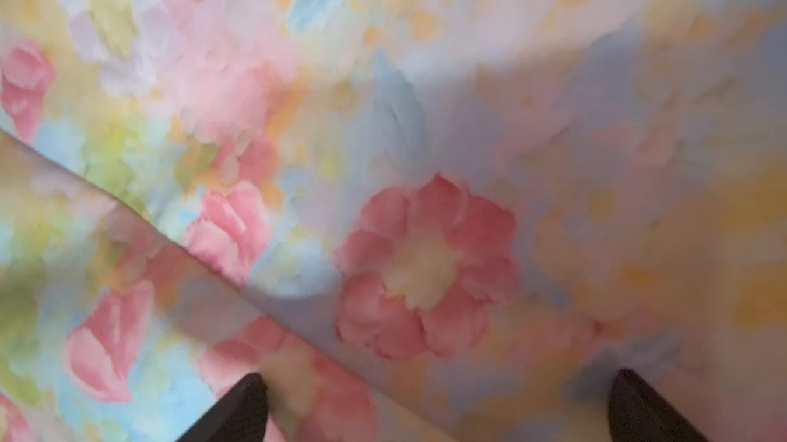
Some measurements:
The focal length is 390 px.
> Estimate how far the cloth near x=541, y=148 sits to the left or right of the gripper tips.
right 2.8 centimetres
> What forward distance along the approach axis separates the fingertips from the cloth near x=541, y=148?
approximately 2.6 centimetres
